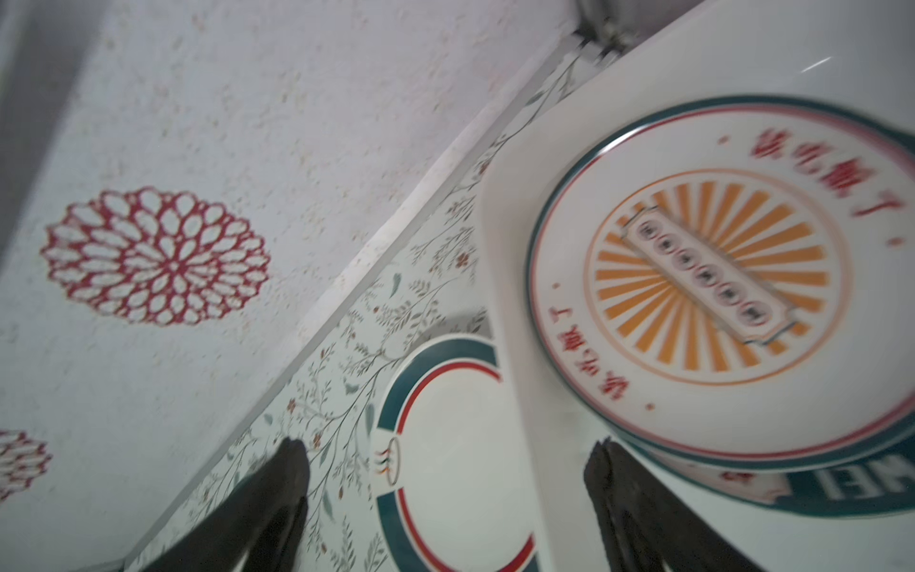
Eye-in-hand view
how to center the jaws on the glossy round teal-rimmed plate seen at (722,255)? left or right, up or down, how much
Answer in inches. Format: JSON Use signs: + is right and up.
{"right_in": 5.8, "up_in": 0.8}

Along the approach axis only, how far from the fingertips to the glossy round teal-rimmed plate seen at (722,255)? Answer in inches. Format: JSON
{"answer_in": 4.0}

